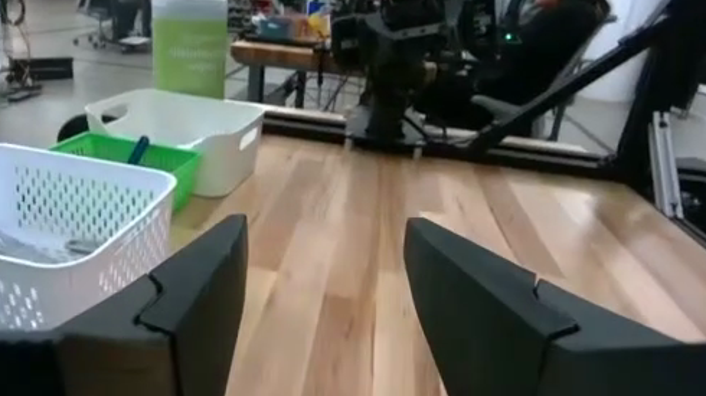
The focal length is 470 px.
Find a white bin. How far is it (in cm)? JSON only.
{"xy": [157, 121], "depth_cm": 60.9}
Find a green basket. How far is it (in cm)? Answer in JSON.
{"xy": [157, 153], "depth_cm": 49.1}
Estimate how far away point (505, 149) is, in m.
0.636
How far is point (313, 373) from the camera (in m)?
0.281
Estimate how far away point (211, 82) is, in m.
0.674
